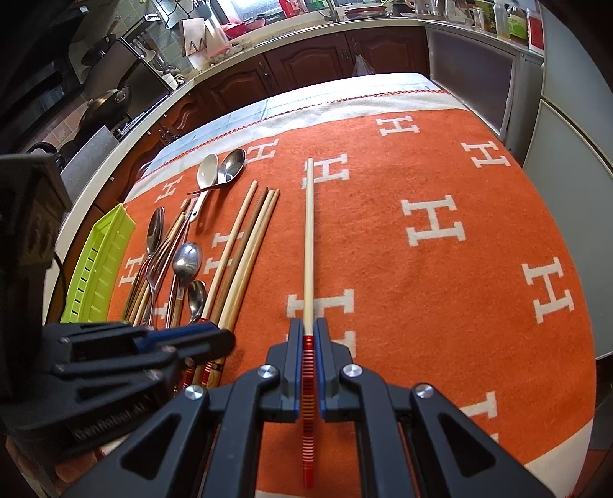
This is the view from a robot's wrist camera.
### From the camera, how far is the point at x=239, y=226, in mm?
I'd estimate 211 mm.

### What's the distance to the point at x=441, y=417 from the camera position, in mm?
53 mm, roughly.

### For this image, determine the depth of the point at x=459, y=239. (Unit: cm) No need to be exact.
That's 14 cm.

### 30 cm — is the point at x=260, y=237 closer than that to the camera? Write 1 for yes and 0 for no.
1

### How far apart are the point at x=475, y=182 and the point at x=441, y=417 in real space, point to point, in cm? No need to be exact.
~19 cm

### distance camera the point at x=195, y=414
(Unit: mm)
55 mm.

